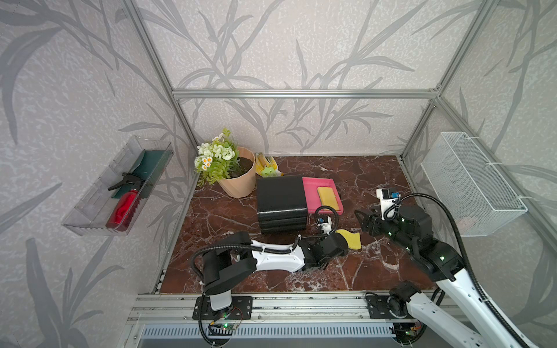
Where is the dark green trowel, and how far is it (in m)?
(149, 163), 0.768 m
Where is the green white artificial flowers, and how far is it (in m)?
(215, 159), 0.814 m
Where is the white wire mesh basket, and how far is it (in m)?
(482, 205), 0.619 m
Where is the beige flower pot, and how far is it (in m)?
(239, 185), 0.943 m
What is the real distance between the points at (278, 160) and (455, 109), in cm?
84.9
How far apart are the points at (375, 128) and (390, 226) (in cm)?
69.3
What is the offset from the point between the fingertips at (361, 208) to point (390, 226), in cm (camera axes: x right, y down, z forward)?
4.1, 3.0, -12.1
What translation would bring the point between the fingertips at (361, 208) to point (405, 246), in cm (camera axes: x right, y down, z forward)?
5.9, 6.9, -16.6
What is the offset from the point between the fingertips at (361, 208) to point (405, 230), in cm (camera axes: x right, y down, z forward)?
4.8, 2.4, -18.7
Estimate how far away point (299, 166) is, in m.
1.188
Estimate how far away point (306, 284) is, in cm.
80.5
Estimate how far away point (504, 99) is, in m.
0.692
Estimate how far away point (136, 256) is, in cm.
77.6
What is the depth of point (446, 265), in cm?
47.2
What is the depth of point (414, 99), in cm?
101.0
